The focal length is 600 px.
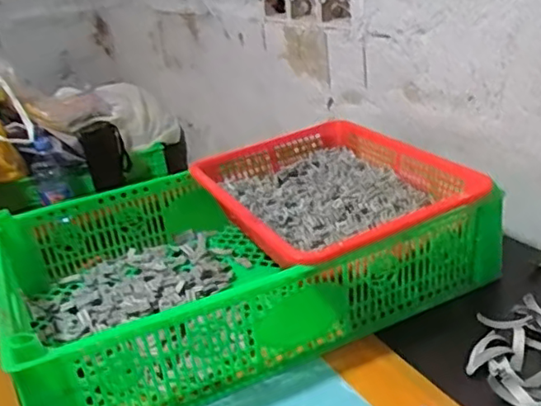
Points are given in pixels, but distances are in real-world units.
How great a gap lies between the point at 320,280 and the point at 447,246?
146 mm

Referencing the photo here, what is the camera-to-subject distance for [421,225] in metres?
0.545

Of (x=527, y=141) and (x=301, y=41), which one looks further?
(x=301, y=41)

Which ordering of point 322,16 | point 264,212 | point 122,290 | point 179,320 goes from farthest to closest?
point 322,16
point 264,212
point 122,290
point 179,320

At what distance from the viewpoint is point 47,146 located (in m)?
1.371

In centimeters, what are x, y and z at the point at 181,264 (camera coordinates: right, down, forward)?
(-10.3, 7.1, 69.1)

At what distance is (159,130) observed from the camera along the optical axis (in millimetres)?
1559

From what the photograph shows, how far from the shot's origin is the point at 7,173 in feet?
4.456

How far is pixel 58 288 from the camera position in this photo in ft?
2.207

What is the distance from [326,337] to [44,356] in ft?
0.807

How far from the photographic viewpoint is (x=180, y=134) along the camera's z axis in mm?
1599

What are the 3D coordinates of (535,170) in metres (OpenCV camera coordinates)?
(0.293, -0.036, 0.653)

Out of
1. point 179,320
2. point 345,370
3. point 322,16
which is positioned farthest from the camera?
point 322,16

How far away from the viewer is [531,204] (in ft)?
2.207

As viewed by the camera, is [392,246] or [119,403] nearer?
[119,403]

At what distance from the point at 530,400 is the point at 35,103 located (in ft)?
4.091

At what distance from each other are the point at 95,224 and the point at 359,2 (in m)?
0.477

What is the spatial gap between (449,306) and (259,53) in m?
0.711

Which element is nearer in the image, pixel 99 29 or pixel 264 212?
pixel 264 212

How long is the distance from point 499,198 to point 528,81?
143mm

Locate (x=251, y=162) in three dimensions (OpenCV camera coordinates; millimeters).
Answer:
(-24, -51, 767)

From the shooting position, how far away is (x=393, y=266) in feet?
1.838

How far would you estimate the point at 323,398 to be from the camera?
0.488m
